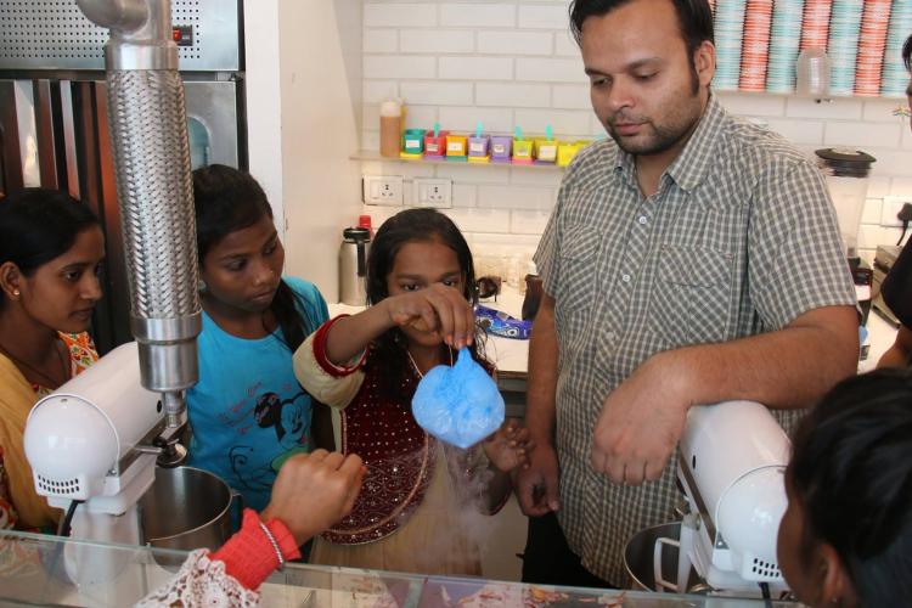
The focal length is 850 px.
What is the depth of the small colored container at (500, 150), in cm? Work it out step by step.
Edge pixels: (500, 135), (500, 162)
True size ≈ 10.4 cm
Size in the image = 162 - 135 = 27 px
Distance from the camera = focal length * true size / size in the image = 850 * 10.4 / 27 = 327.4 cm
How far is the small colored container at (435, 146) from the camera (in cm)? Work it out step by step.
Edge pixels: (432, 130), (432, 159)
True size ≈ 11.3 cm
Size in the image = 159 - 130 = 29 px
Distance from the camera = focal length * true size / size in the image = 850 * 11.3 / 29 = 331.2 cm
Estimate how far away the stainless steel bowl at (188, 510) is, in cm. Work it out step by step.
Edge pixels: (176, 466), (176, 565)
True size ≈ 15.3 cm
Size in the image = 565 - 466 = 99 px
Distance from the camera = focal length * true size / size in the image = 850 * 15.3 / 99 = 131.4 cm
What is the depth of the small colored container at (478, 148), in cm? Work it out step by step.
Edge pixels: (478, 135), (478, 162)
True size ≈ 10.5 cm
Size in the image = 162 - 135 = 27 px
Distance from the camera = focal length * true size / size in the image = 850 * 10.5 / 27 = 330.6 cm
